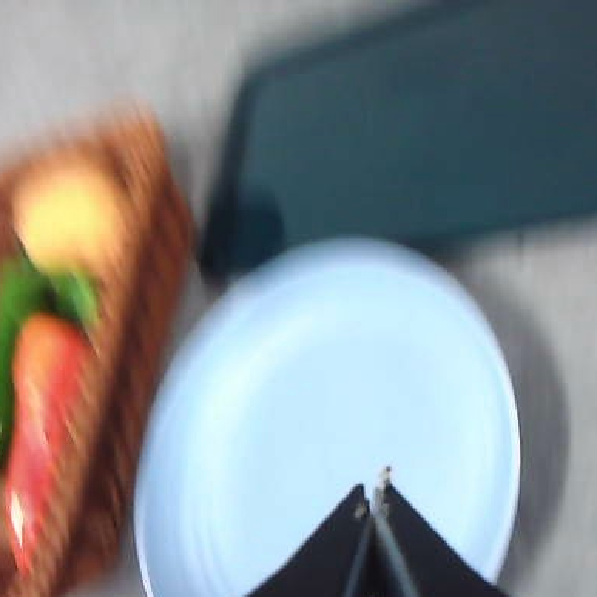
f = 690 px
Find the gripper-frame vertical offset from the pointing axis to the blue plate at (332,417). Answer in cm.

6.7 cm down.

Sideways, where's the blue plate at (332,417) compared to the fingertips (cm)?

2.0 cm to the left.

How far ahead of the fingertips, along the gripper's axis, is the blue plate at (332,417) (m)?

Approximately 0.191 m.

